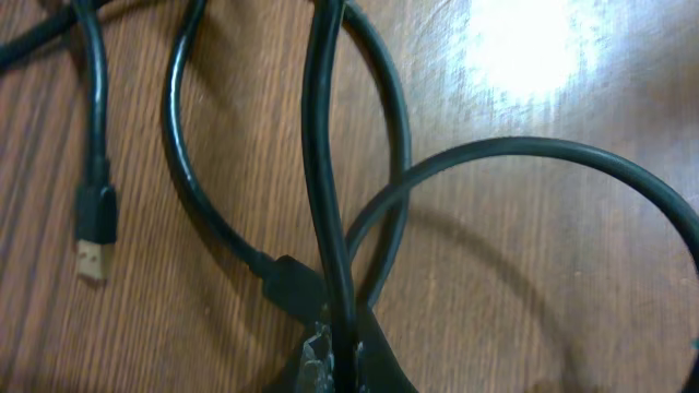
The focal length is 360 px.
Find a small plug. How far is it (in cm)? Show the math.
Pixel: (95, 219)
Endpoints: (94, 279), (98, 187)
Apparent span = sqrt((98 - 94)^2 + (279 - 187)^2) = 92 px
True span ≈ 3.3 cm
Depth = focal length * true span / apparent span = 360 * 3.3 / 92 = 12.9 cm
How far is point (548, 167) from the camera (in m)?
0.14
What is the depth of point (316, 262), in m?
0.13
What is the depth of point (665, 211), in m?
0.13
